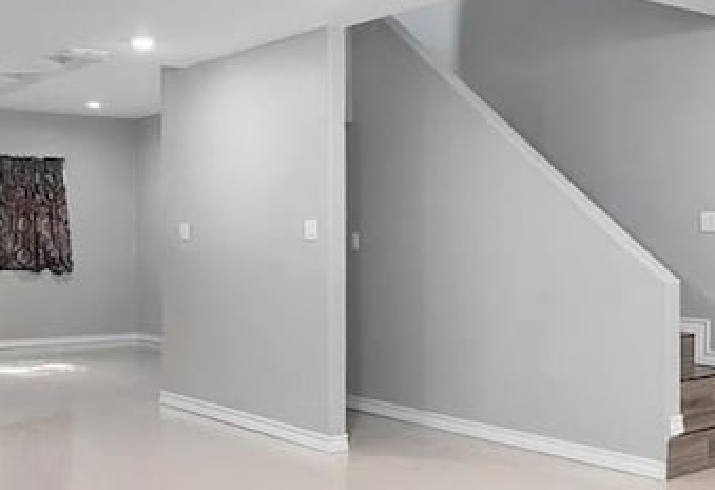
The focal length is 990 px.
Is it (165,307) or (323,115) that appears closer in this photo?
(323,115)

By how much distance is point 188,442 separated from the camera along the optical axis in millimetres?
5875

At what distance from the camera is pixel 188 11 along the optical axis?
529 centimetres

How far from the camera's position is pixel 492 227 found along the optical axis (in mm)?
5878

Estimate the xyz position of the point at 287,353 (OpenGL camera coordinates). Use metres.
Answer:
(-0.42, -0.66, -6.05)

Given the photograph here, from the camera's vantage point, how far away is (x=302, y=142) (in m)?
5.93

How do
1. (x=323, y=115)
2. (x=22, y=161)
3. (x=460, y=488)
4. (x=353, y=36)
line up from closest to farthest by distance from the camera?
(x=460, y=488) < (x=323, y=115) < (x=353, y=36) < (x=22, y=161)

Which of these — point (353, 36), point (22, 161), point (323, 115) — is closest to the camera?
point (323, 115)

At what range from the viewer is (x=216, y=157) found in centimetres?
672

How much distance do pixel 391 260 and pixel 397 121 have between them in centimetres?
92

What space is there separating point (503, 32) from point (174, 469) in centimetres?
393

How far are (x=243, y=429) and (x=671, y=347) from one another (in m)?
2.72

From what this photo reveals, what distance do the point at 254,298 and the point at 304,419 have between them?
892 mm

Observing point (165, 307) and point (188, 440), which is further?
point (165, 307)

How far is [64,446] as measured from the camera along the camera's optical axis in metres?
5.80

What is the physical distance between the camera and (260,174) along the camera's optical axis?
6300 millimetres

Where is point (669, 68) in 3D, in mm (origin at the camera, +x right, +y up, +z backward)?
(1921, 1084, -6020)

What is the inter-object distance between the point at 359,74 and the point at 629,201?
6.64ft

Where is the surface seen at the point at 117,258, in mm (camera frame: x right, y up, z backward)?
(-2640, -147, -10896)

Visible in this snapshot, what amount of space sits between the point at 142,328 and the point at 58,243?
133 centimetres

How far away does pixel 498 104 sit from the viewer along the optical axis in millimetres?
7221

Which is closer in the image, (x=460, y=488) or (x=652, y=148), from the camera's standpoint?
(x=460, y=488)

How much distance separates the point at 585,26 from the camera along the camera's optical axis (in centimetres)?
653
